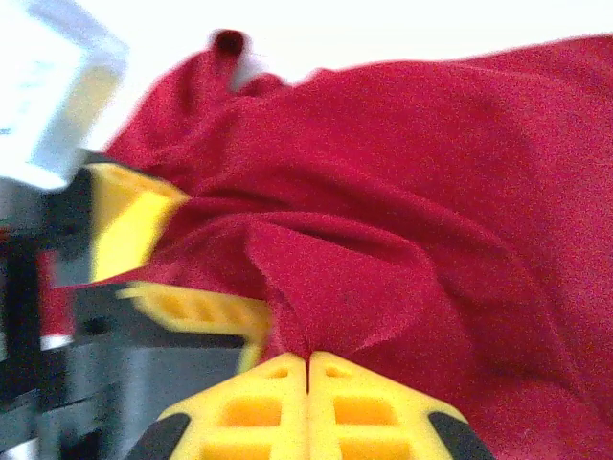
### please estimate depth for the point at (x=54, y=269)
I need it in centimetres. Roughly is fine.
17 cm.

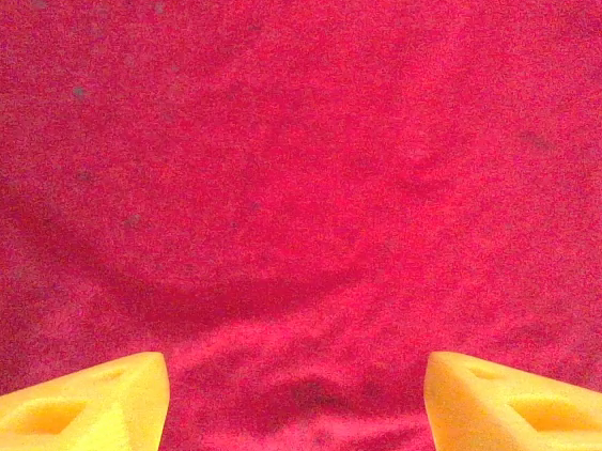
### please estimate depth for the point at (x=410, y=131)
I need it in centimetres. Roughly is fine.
21 cm.

